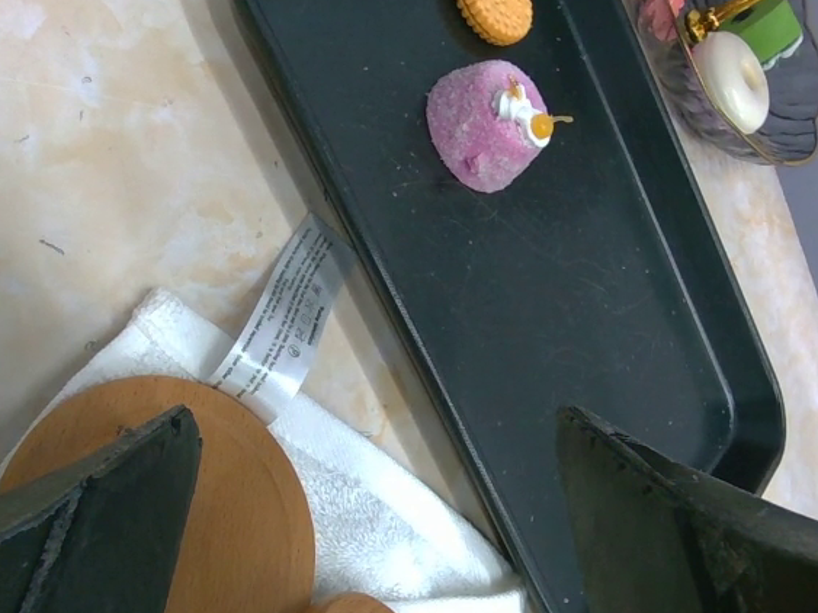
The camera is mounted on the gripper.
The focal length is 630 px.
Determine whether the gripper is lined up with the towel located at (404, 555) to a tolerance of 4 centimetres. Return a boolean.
False
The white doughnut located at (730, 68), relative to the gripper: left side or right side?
I'm going with right.
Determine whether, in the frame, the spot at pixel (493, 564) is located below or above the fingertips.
The spot at pixel (493, 564) appears below the fingertips in the frame.
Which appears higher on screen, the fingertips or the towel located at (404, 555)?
In the 2D image, the fingertips appear higher than the towel located at (404, 555).
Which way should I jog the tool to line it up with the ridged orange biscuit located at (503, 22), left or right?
For the ridged orange biscuit located at (503, 22), it's right.
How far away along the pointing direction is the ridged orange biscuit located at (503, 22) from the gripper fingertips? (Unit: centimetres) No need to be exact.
23 centimetres.
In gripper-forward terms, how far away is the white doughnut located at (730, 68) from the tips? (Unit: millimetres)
Looks like 299 millimetres.
